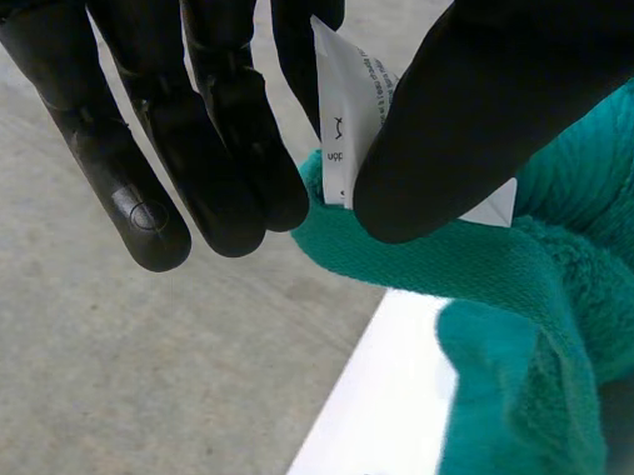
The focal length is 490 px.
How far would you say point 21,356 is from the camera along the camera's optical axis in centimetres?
55.1

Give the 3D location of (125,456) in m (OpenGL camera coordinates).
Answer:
(-0.229, -0.263, -0.562)

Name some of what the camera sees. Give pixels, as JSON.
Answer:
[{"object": "towel", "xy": [538, 334]}]

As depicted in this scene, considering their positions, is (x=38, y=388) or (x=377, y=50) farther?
(x=377, y=50)

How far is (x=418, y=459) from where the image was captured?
37.9cm

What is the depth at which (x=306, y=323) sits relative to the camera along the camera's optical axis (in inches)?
26.32

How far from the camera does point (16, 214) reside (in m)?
0.584

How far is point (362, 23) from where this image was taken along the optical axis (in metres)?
0.806

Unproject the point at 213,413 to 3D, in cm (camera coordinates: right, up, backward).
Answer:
(-13.1, -22.3, -60.4)

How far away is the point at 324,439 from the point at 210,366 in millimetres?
169

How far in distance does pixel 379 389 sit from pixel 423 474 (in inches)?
6.47

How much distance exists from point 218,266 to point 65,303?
19.3 centimetres

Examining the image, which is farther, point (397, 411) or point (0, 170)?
point (0, 170)

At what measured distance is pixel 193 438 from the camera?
590 mm

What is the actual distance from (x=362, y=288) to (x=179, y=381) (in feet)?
0.920

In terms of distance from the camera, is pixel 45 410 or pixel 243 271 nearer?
pixel 45 410

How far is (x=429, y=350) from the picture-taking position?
477mm

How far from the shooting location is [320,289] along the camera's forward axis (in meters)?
0.685
